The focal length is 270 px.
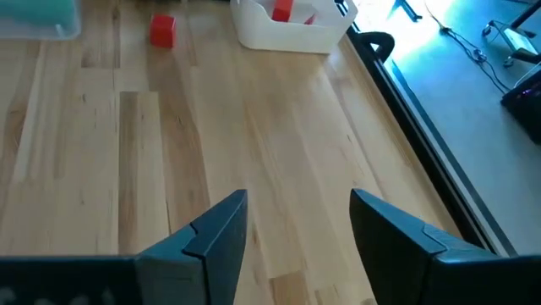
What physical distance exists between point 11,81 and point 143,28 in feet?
0.580

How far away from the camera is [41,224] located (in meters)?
0.242

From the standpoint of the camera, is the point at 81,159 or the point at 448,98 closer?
the point at 81,159

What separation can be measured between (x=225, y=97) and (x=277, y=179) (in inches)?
5.48

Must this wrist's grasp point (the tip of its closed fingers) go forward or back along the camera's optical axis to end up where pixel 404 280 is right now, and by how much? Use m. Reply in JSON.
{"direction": "back", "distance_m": 0.040}

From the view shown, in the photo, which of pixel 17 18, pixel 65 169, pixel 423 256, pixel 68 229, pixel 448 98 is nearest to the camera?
pixel 423 256

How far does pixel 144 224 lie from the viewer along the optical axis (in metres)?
0.267

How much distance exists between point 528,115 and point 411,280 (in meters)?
3.044

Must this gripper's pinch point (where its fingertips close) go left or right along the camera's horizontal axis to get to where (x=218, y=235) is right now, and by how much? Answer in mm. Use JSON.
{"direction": "left", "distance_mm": 25}

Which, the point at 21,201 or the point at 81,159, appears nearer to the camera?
the point at 21,201

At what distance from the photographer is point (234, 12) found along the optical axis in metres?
0.455

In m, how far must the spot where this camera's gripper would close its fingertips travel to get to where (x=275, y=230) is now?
0.205

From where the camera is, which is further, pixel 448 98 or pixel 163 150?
pixel 448 98

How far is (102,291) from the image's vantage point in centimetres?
3.7

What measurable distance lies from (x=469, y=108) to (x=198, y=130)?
2553 millimetres

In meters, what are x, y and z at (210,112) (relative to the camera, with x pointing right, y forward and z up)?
(-0.086, 0.361, 0.053)

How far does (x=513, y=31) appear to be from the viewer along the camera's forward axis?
2.916 m

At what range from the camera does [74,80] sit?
32.8 centimetres

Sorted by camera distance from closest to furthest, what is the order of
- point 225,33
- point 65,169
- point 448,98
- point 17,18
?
point 65,169 → point 17,18 → point 225,33 → point 448,98

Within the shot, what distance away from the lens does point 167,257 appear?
57 millimetres

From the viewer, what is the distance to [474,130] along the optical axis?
2082mm

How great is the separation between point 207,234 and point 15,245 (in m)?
0.265

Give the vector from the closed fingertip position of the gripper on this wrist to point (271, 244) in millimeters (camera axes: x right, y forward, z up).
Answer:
(-15, 184, -79)

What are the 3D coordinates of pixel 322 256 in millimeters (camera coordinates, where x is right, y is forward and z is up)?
(51, 303, -114)

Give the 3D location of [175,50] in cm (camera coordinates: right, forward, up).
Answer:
(-14.9, 40.2, 15.1)

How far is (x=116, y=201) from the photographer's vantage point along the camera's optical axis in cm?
27.0

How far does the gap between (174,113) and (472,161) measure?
7.069 ft
